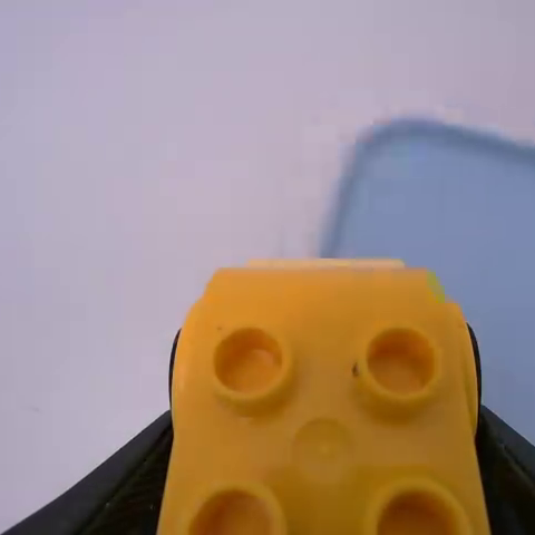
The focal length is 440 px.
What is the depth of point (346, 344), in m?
0.069
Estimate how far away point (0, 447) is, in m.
0.164
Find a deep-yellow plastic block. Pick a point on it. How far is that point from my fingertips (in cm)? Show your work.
Where the fingertips would meet: at (324, 433), depth ~ 9.5 cm
Deep-yellow plastic block: at (326, 398), depth ~ 6.5 cm
Forward = object depth - fingertip depth = 6.5 - 9.5 = -3.0 cm
Right of the fingertips ~ 0.0 cm
Down from the fingertips ~ -1.6 cm
Distance = sqrt(forward**2 + right**2 + down**2) = sqrt((-3.0)**2 + 0.0**2 + (-1.6)**2) = 3.4 cm
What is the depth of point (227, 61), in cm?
23.9
